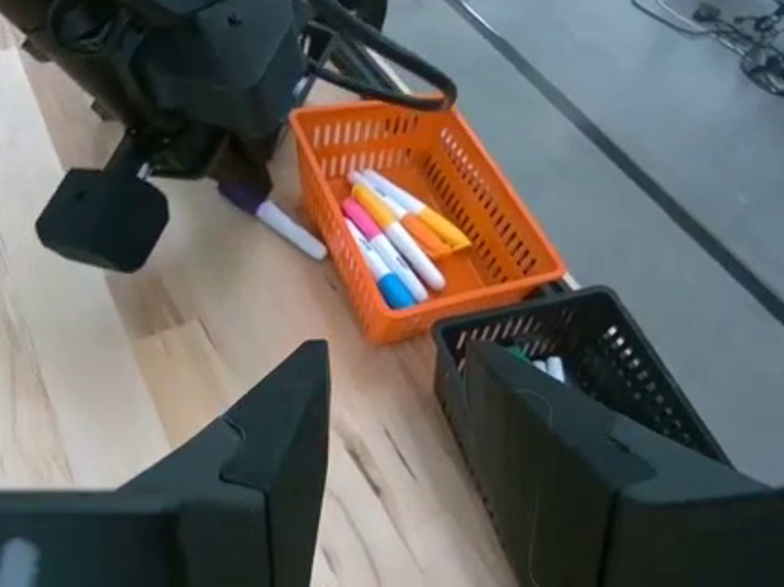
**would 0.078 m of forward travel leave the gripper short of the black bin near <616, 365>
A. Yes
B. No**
A

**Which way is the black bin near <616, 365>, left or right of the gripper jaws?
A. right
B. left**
A

